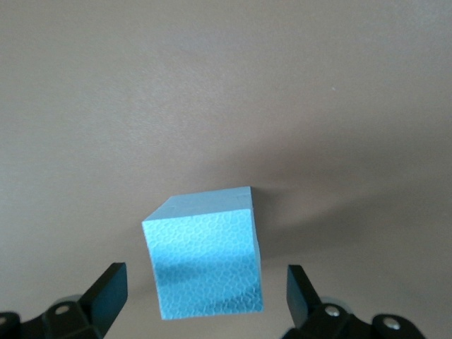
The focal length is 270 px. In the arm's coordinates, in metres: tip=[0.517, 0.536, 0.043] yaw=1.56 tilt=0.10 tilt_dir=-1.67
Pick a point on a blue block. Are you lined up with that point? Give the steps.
Blue block: at (205, 258)
Spot straight below the gripper: (209, 270)
Gap right in the image ≈ 0.002 m
Gap up in the image ≈ 0.017 m
Image right, in the arm's axes = (cos(yaw), sin(yaw)) = (cos(1.56), sin(1.56)) = (0.011, 1.000)
Image up, in the arm's axes = (-sin(yaw), cos(yaw)) = (-1.000, 0.011)
Move = gap right × image right + gap up × image up = 0.002 × (0.011, 1.000) + 0.017 × (-1.000, 0.011) = (-0.017, 0.002) m
New position = tip + move = (0.517, 0.536) + (-0.017, 0.002) = (0.500, 0.538) m
Length of the move = √((-0.017)² + 0.002²) = 0.017 m
Lined up (within 0.02 m)? 0.017 < 0.02, so yes
